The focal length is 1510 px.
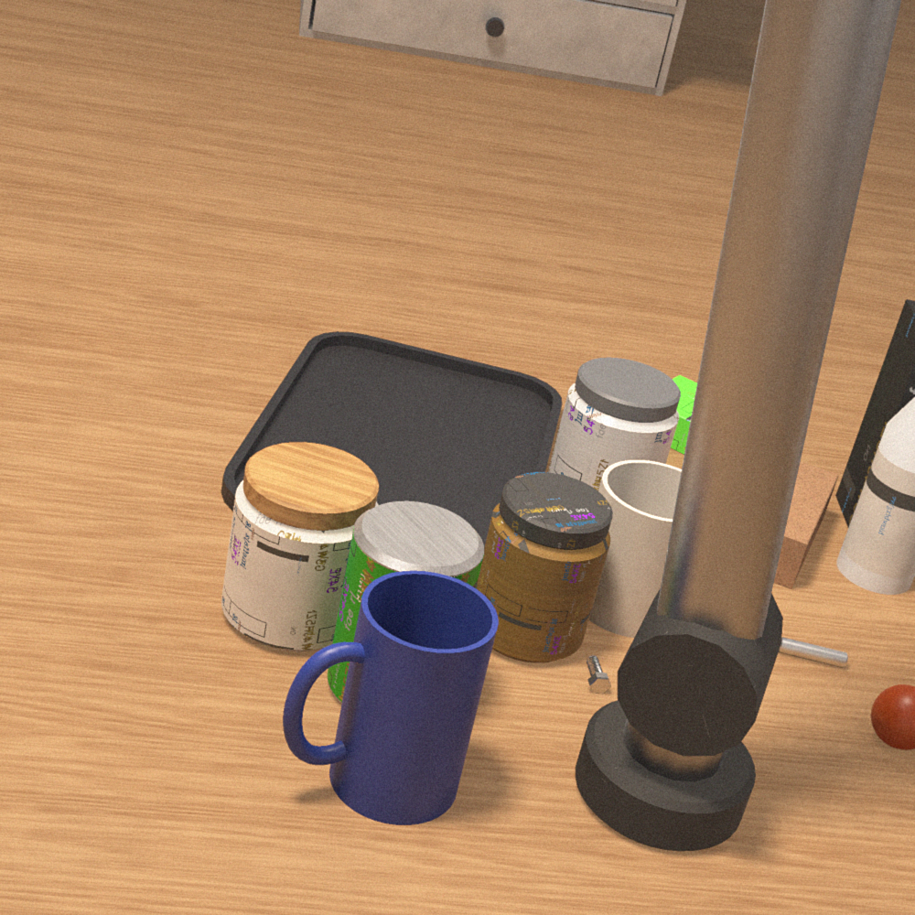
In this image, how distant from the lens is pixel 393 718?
762 mm

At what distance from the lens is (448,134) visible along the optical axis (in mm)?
1872

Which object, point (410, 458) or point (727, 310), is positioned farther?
point (410, 458)

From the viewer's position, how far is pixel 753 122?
67.0 centimetres

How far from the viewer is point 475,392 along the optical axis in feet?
4.109

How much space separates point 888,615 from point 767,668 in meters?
0.319

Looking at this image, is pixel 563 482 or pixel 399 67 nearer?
pixel 563 482

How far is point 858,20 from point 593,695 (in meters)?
0.448

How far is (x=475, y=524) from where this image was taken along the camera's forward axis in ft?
3.505

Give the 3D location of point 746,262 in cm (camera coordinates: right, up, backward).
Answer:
(13.1, 8.9, -68.9)

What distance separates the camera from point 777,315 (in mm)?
690

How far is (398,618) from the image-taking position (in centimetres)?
81.0

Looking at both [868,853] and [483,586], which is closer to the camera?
[868,853]

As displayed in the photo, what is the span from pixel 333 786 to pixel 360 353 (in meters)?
0.535

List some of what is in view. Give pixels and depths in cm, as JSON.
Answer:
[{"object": "mug", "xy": [402, 696], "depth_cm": 75.5}]

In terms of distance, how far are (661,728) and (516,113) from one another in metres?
1.361

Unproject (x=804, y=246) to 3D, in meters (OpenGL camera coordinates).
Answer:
(0.155, 0.094, -0.676)

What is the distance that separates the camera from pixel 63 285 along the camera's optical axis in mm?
1290
